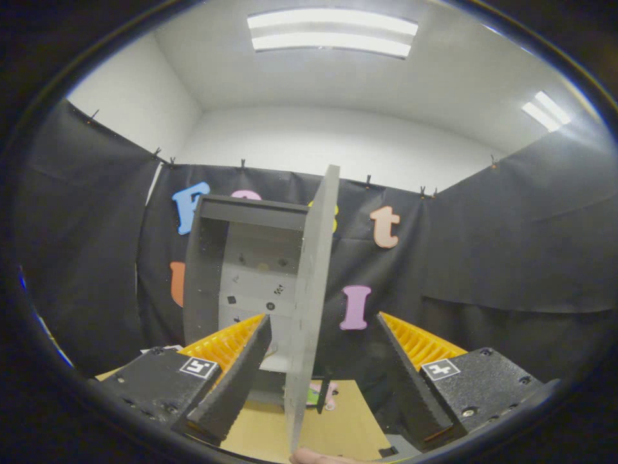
Q1. depth of the spot at pixel column 154, row 315
Answer in cm. Roughly is fine. Answer in a sentence.
A1. From where the picture was taken, the spot at pixel column 154, row 315 is about 93 cm away.

Q2. In this image, is the spot at pixel column 192, row 350 over 3 cm away from the camera? Return a boolean.
A2. True

Q3. Report the point-to-point distance between the spot at pixel column 154, row 315 and the spot at pixel column 212, row 355. Answer in cm. Roughly is fine. Answer in a sentence.
A3. Measured in 3D, the distance from the spot at pixel column 154, row 315 to the spot at pixel column 212, row 355 is 137 cm.

Q4. Straight-line distance, the spot at pixel column 424, row 251 to the spot at pixel column 430, row 104 in cm? Roughly is fine. Answer in a sentence.
A4. In the real scene, the spot at pixel column 424, row 251 and the spot at pixel column 430, row 104 are separated by 165 cm, point to point.

Q5. The spot at pixel column 424, row 251 is how far from the camera in cm? Roughly is fine. Answer in a sentence.
A5. The estimated depth of the spot at pixel column 424, row 251 from the camera is 105 cm.

